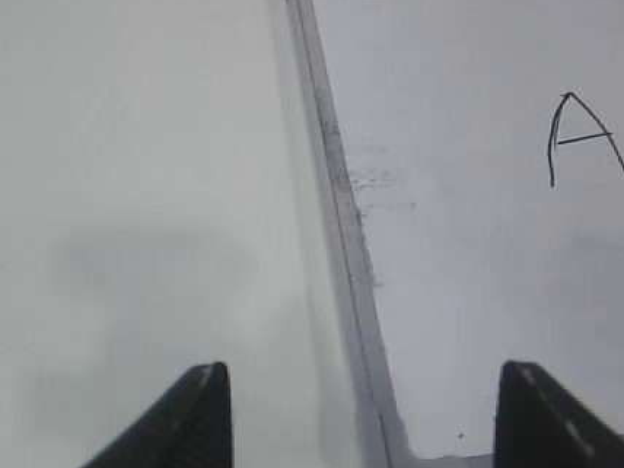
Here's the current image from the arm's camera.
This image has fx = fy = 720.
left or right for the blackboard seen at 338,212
Easy: left.

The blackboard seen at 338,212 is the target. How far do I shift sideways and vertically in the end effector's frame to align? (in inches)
Move 0.4 inches to the left and 2.6 inches down.

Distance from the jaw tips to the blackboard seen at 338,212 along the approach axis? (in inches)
The blackboard seen at 338,212 is 10.9 inches ahead.

